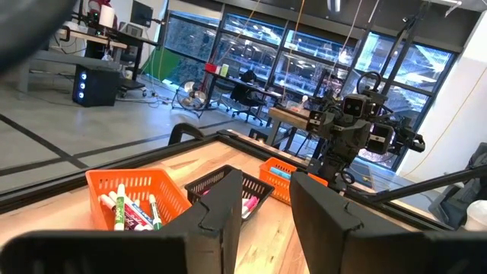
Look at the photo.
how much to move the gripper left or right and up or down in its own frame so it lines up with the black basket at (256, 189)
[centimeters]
It's 1 centimeter right and 21 centimeters down.
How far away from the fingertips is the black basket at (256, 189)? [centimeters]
Close to 39 centimeters.
